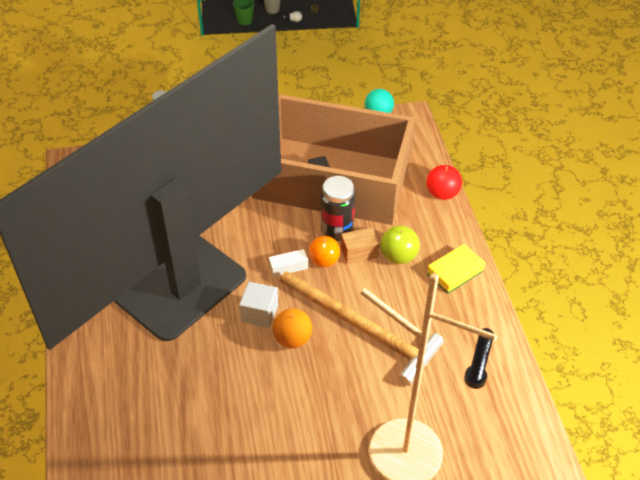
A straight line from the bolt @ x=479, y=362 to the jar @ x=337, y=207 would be 1.9 feet long.
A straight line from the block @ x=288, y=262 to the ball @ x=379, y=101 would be 1.6 feet long.
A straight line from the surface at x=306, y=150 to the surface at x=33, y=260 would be 2.5 feet long.
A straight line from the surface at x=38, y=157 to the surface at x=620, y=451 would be 7.0 feet long.
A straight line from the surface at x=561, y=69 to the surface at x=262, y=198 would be 6.6 feet long.
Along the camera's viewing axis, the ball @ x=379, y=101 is 6.5 feet out.
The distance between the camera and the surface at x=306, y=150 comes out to 6.4 feet.
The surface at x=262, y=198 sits 6.1 feet from the camera.
